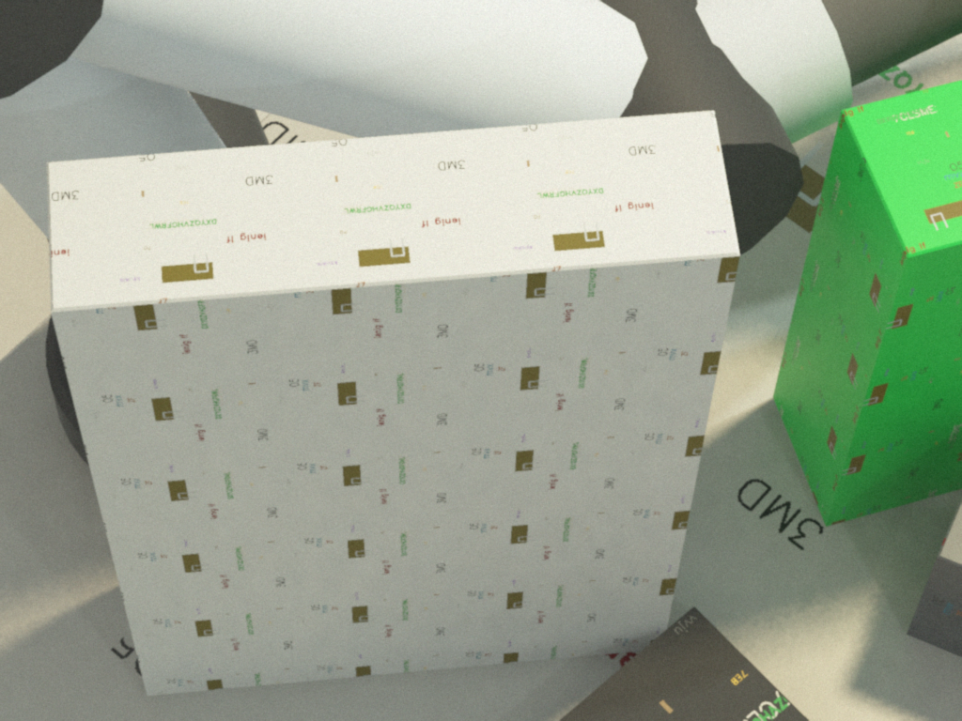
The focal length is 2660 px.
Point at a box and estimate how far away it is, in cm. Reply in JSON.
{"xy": [395, 391], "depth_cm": 80.8}
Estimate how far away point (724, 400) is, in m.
1.064
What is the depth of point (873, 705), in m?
1.002
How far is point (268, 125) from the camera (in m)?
1.124
